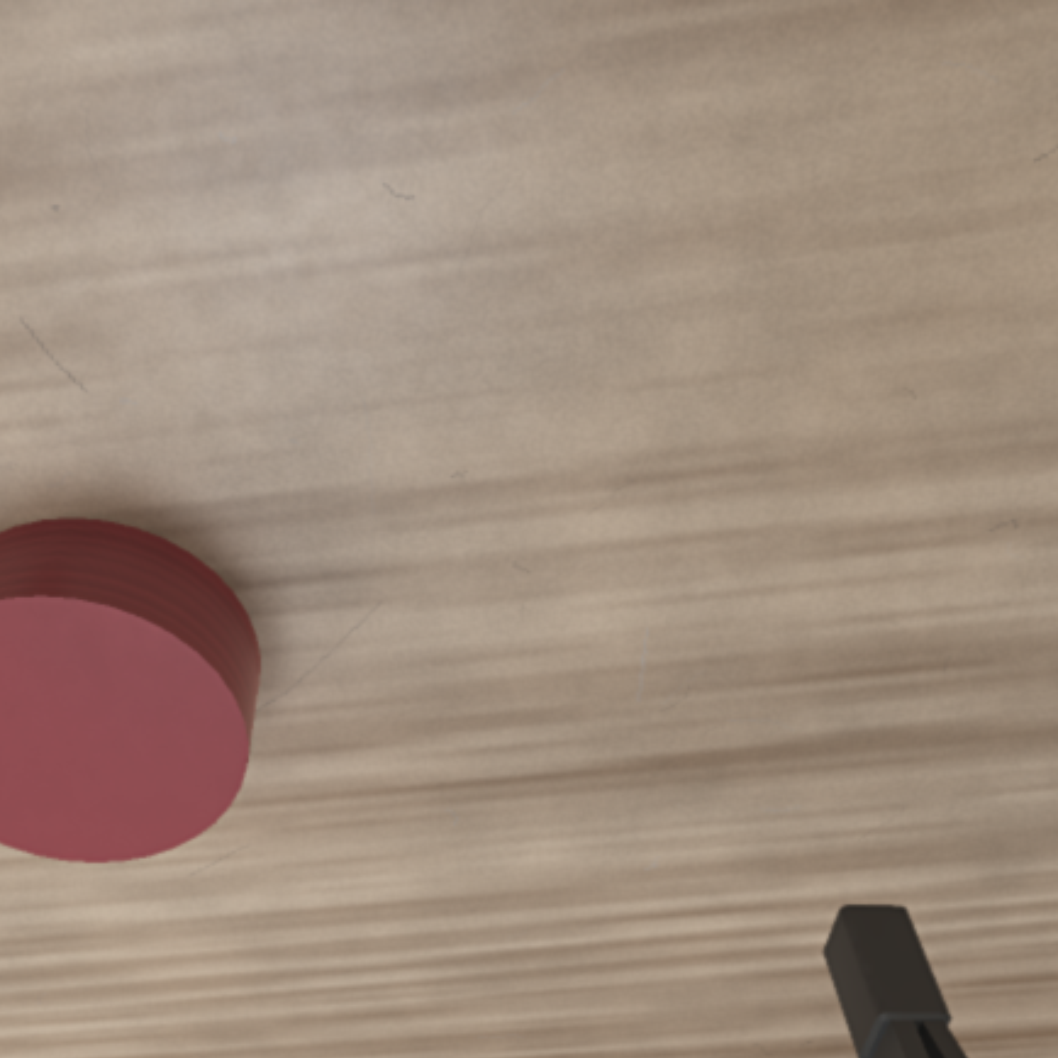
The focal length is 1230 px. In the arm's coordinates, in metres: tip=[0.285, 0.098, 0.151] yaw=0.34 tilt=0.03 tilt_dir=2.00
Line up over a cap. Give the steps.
Cap: pixel (79, 693)
Going straight down, the gripper lands at: (375, 552)
Error right in the picture ≈ -0.045 m
Error up in the picture ≈ -0.013 m
Picture right, in the arm's axes = (cos(yaw), sin(yaw)) = (cos(0.34), sin(0.34)) = (0.943, 0.333)
Picture up, in the arm's axes = (-sin(yaw), cos(yaw)) = (-0.333, 0.943)
Move = error right × picture right + error up × picture up = -0.045 × (0.943, 0.333) + (-0.013) × (-0.333, 0.943) = (-0.038, -0.027) m
New position = tip + move = (0.285, 0.098) + (-0.038, -0.027) = (0.247, 0.071) m
Length of the move = √((-0.038)² + (-0.027)²) = 0.047 m
Already lined up (within 0.02 m)? 0.047 ≥ 0.02, so no
